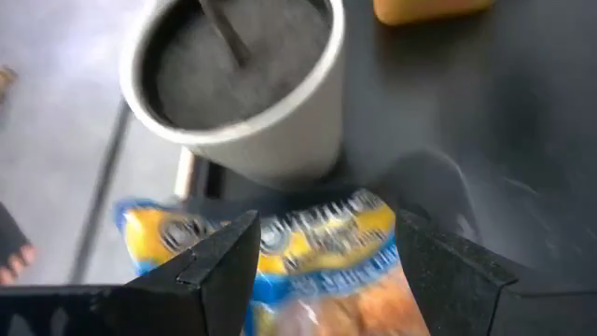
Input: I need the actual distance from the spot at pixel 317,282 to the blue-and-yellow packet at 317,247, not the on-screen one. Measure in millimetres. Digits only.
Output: 18
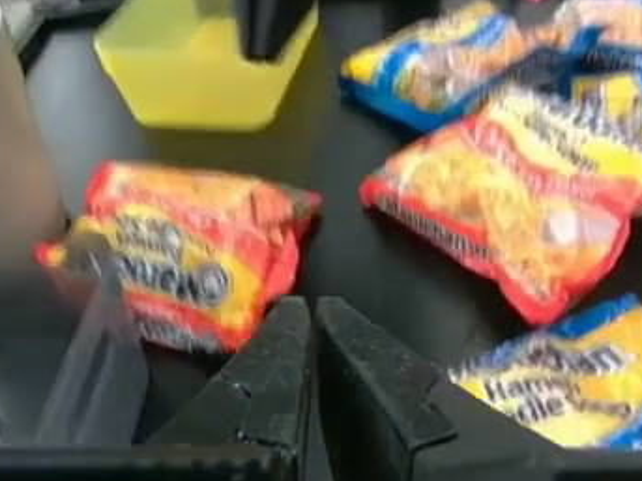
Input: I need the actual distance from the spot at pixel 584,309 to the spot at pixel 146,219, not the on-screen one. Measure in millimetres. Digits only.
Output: 217
